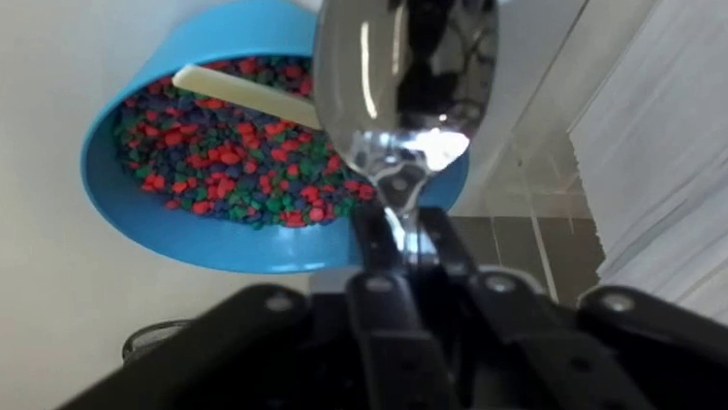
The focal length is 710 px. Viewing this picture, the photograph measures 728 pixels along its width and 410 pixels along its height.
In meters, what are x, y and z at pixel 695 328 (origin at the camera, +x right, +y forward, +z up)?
(0.052, 0.122, -0.019)

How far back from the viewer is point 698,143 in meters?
0.290

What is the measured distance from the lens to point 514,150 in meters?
0.433

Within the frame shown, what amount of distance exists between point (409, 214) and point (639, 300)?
5.5 cm

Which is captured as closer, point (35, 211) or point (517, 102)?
point (517, 102)

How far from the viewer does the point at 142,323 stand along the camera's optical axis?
608mm

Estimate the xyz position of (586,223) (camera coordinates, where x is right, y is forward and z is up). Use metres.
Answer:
(0.147, 0.503, -0.012)

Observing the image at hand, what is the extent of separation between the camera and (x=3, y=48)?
0.324 m

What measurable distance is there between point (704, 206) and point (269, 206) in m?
0.203

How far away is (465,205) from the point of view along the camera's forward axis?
0.478 metres

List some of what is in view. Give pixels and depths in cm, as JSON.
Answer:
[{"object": "metal spoon", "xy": [394, 40], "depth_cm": 15.3}, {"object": "pale stick", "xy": [246, 96], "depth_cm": 25.8}, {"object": "cereal", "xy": [234, 167], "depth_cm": 36.2}]

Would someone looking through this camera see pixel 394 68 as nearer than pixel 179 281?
Yes

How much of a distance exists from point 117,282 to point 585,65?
1.214 feet

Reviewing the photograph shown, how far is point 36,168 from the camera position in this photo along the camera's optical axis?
40.5 cm

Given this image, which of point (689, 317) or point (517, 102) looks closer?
point (689, 317)

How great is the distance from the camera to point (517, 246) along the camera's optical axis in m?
0.482

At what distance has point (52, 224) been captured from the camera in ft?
1.513

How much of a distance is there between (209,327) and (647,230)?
255 millimetres
